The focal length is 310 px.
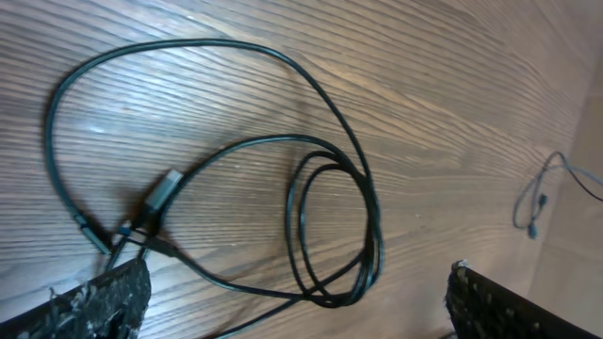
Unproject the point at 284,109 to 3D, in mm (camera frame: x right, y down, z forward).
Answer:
(-15, -49, 249)

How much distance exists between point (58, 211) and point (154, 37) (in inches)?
4.60

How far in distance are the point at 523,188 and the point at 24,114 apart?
2.490 ft

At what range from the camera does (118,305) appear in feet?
0.260

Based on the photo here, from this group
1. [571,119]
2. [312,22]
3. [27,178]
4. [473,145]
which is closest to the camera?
[27,178]

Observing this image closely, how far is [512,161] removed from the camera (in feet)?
1.818

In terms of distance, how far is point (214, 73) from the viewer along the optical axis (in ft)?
0.690

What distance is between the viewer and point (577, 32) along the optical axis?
61.2cm

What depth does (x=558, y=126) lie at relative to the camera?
0.667 meters

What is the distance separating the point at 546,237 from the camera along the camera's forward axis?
79.1cm

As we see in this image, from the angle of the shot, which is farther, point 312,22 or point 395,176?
point 395,176

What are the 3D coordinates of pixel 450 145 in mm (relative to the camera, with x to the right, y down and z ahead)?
(202, -34, 416)

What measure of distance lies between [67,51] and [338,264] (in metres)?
0.288

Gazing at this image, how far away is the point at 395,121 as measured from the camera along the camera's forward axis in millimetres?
334

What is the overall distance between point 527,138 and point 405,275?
38.5 cm

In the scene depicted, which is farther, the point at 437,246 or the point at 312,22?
the point at 437,246

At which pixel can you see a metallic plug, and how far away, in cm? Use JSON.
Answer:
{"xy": [162, 192], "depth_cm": 20.1}

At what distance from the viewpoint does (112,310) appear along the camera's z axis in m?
0.077
